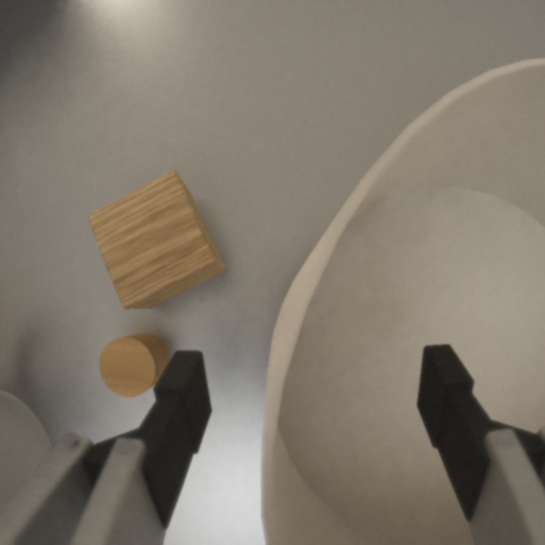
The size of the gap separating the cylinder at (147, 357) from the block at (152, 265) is 1.1 centimetres.
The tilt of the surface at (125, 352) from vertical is 90 deg.
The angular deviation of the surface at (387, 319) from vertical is 90 deg.
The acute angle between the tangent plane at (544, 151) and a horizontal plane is 89 deg.
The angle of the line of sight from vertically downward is 5 deg.
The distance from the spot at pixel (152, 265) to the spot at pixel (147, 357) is 3.6 centimetres.
